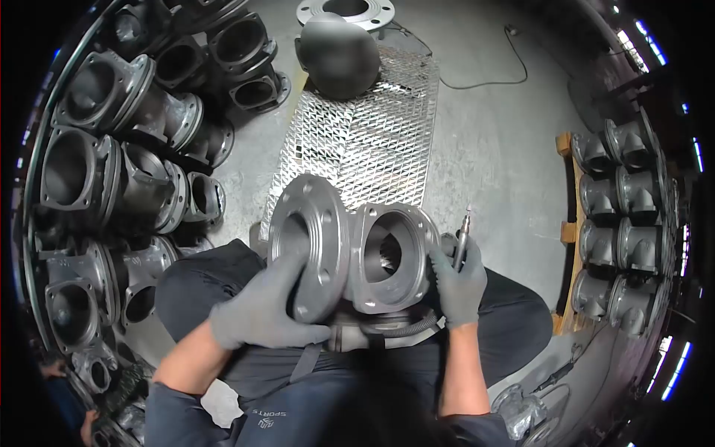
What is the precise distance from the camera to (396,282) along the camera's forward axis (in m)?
0.38

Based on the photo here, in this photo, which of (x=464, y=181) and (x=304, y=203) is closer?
(x=304, y=203)

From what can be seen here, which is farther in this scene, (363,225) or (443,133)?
(443,133)

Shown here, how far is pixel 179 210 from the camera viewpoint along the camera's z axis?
0.49 m

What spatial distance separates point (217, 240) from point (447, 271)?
792 millimetres

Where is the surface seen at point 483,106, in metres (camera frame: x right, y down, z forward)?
(0.572, -0.573, 0.827)

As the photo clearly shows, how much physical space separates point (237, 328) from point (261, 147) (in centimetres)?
70.7

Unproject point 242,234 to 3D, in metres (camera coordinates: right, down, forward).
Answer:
(-0.428, 0.015, 0.755)

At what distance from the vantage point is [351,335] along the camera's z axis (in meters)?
0.78

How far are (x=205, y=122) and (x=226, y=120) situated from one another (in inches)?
5.59

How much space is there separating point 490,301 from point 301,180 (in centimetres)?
42.6

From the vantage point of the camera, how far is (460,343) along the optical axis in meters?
0.30

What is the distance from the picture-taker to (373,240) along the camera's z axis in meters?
0.50

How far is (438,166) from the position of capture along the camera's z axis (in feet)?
2.56

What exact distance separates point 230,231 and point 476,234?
924 mm

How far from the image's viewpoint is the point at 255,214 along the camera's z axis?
0.76 m

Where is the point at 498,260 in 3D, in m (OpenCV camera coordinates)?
(0.539, 0.117, 0.766)

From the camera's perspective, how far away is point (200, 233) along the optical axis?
76.9 centimetres

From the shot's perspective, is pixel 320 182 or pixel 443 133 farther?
pixel 443 133

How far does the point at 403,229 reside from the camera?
381 millimetres

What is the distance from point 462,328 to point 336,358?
0.802ft
